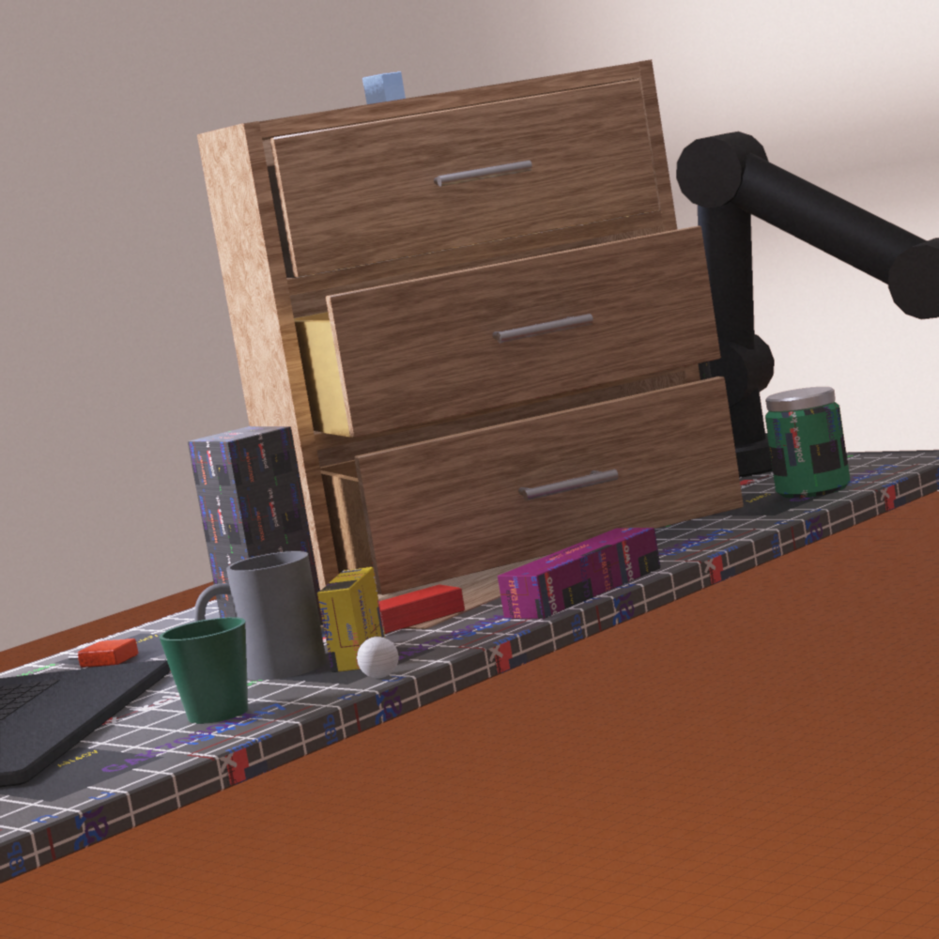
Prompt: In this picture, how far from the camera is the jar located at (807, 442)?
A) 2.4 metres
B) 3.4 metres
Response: A) 2.4 metres

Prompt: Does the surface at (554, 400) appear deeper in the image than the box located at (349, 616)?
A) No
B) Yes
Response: B) Yes

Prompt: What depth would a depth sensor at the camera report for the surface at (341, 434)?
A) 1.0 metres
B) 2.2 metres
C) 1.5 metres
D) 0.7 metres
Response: B) 2.2 metres

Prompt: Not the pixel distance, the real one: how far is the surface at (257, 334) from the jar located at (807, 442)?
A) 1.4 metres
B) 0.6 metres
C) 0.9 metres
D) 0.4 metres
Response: B) 0.6 metres

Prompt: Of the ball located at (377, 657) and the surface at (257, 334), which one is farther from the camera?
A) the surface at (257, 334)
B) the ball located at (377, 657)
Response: A) the surface at (257, 334)

